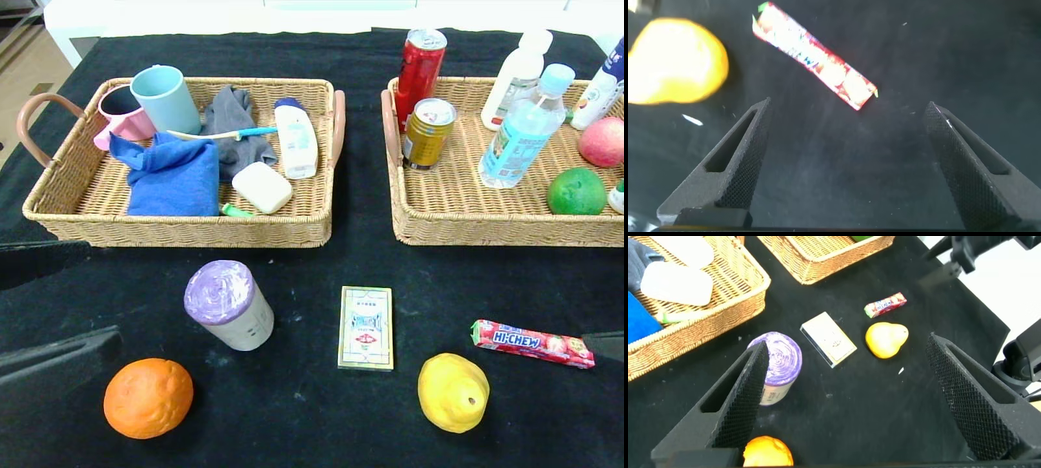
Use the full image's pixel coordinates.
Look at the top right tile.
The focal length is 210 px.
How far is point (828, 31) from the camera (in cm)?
19.9
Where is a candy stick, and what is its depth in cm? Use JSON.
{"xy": [814, 56], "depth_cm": 19.2}
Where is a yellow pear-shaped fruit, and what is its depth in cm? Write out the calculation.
Position in the image: (674, 61)
Opposite edges: (678, 18), (678, 102)
Span in pixels = 102 - 18 = 84 px
Real span ≈ 7.2 cm
Depth = focal length * real span / span in pixels = 210 * 7.2 / 84 = 18.0 cm
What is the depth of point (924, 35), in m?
0.194
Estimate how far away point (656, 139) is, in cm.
25.6
